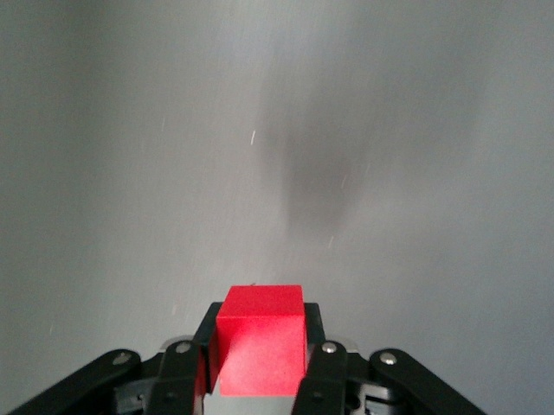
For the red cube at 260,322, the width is 3.4 cm.
